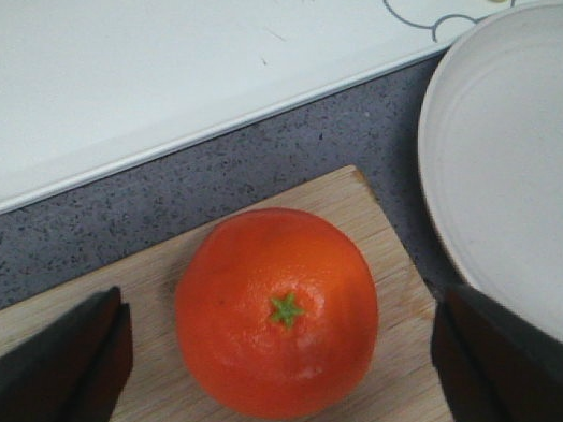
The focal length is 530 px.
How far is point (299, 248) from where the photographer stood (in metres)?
0.17

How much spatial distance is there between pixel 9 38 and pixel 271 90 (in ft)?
0.42

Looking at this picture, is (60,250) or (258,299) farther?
(60,250)

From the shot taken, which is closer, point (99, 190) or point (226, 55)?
point (99, 190)

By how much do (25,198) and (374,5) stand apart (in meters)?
0.20

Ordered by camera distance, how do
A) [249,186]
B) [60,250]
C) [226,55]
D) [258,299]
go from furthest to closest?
[226,55] > [249,186] > [60,250] > [258,299]

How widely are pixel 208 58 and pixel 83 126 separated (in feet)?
0.23

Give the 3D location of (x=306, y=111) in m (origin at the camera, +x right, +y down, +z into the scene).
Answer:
(0.013, -0.051, 0.266)

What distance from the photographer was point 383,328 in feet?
0.72

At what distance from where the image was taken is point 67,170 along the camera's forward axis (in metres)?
0.24

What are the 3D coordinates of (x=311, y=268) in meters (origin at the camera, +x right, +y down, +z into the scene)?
(0.009, 0.018, 0.165)

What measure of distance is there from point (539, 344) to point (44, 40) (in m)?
0.26

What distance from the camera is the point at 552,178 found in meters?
0.27

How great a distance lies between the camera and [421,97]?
0.28m

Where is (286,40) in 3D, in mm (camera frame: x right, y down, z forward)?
(3, -90, 275)

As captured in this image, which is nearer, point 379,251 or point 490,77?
point 379,251

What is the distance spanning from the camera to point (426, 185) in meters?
0.23

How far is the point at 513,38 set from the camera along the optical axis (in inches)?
10.97

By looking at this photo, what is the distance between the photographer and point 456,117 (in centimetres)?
27.5

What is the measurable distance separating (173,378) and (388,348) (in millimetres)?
86

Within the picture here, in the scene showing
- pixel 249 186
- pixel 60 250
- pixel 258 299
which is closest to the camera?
pixel 258 299

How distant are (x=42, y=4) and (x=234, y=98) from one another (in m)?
0.11

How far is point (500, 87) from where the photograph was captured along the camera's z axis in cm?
28.1
